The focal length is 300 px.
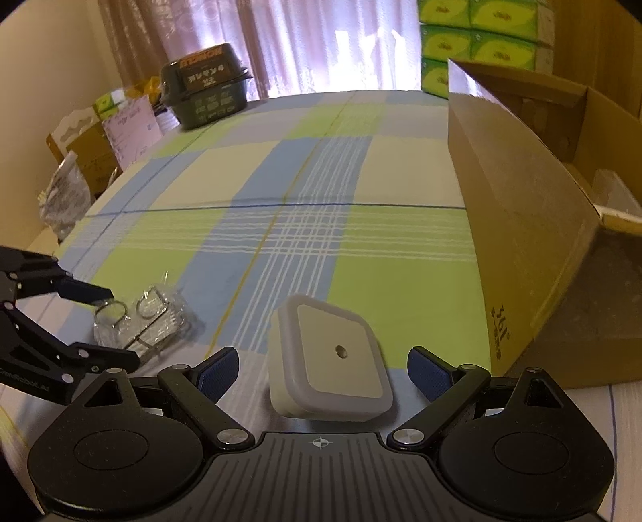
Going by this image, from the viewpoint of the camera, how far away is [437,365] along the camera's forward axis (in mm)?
107

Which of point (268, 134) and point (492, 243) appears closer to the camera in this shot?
point (492, 243)

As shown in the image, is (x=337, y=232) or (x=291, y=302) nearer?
(x=291, y=302)

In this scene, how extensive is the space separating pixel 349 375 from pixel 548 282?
0.303 feet

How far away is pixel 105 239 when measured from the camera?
342 millimetres

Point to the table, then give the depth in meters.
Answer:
(401, 249), 0.242 meters

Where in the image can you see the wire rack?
[141, 325]

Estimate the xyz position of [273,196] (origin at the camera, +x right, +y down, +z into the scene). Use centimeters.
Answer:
(-5.2, -9.1, 32.6)

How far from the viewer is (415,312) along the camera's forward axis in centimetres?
20.1

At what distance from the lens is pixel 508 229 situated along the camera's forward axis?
14.2 centimetres

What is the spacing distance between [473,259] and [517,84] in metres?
0.25

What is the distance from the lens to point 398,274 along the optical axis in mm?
225

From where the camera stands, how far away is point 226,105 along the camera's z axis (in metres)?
0.56

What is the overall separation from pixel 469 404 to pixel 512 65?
0.53 m

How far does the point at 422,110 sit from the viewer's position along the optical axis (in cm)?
45.4

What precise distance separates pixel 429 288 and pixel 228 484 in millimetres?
197

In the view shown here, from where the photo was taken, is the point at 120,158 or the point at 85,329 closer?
the point at 85,329

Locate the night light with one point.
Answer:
(333, 361)

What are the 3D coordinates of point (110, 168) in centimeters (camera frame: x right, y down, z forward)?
(-84.0, -44.0, 93.9)

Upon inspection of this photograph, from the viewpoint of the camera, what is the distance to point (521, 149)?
0.11m
